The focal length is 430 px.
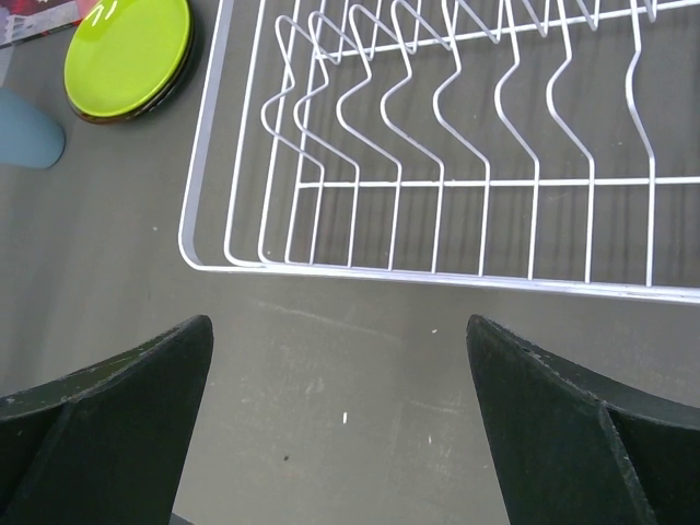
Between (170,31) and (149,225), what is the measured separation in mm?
192

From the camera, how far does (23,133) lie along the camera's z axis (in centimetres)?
43.0

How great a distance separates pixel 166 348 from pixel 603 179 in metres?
0.27

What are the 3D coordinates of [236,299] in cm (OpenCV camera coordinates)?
(-9.4, 2.7, 35.8)

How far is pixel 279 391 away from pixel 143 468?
23.8 centimetres

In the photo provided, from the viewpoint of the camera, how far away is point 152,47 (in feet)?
1.38

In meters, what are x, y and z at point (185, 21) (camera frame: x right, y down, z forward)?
(-0.154, -0.230, 0.398)

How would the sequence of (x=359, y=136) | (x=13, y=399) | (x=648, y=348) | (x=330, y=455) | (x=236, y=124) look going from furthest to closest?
1. (x=236, y=124)
2. (x=359, y=136)
3. (x=330, y=455)
4. (x=648, y=348)
5. (x=13, y=399)

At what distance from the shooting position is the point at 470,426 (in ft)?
0.91

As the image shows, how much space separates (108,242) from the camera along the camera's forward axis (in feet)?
1.39

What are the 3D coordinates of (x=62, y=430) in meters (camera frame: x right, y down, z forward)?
(-0.047, 0.027, 0.070)

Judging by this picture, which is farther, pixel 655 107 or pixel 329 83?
pixel 329 83

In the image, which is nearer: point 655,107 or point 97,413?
point 97,413

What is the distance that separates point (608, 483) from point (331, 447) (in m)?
0.26

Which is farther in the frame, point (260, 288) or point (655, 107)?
point (260, 288)

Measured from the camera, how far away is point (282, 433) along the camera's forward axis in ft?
1.06

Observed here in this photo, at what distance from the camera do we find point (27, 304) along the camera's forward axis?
45.1cm

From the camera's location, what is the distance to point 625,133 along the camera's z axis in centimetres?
27.1

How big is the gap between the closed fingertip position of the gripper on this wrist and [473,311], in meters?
0.17

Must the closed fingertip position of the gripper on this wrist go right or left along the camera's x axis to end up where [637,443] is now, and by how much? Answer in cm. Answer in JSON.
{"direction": "right", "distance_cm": 4.6}

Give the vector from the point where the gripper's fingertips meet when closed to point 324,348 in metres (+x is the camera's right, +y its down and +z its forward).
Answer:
(-0.016, 0.042, 0.174)

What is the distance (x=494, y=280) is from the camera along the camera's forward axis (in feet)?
0.92

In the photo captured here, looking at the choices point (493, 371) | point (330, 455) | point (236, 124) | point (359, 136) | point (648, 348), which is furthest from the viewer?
point (236, 124)

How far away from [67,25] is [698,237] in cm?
65.5

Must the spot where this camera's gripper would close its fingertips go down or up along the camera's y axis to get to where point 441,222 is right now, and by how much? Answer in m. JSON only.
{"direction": "up", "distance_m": 0.051}

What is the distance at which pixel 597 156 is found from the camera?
0.904 feet
